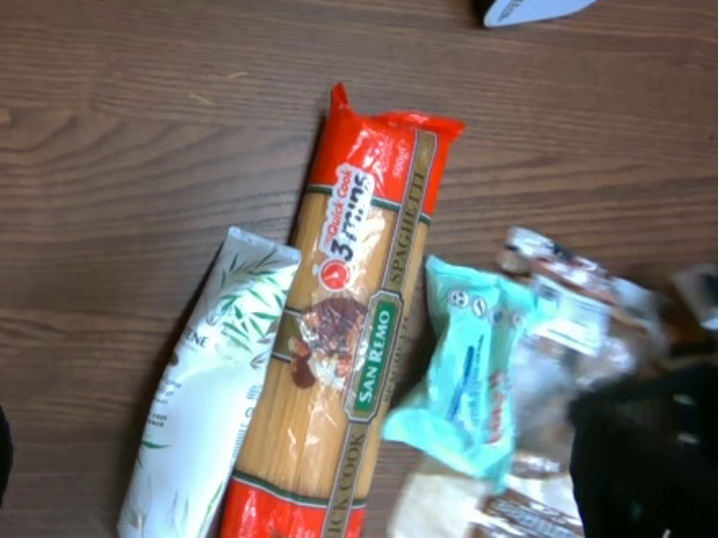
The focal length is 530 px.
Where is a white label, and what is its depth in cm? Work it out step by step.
Position in the image: (578, 326)
Edge pixels: (554, 340), (575, 293)
Size in the image = √((575 − 554)² + (340 − 293)²) = 51 px
Physical size ≈ 3.5 cm
Depth = focal length × physical size / size in the image = 530 × 3.5 / 51 = 36.4 cm
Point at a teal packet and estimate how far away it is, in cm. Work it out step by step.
Position in the image: (450, 421)
Edge pixels: (442, 461), (492, 273)
Size in the image = √((492 − 442)² + (461 − 273)²) = 195 px
Physical size ≈ 12.0 cm
Depth = focal length × physical size / size in the image = 530 × 12.0 / 195 = 32.6 cm
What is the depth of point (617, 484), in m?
0.07
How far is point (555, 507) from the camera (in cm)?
34.1
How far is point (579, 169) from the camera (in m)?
0.39
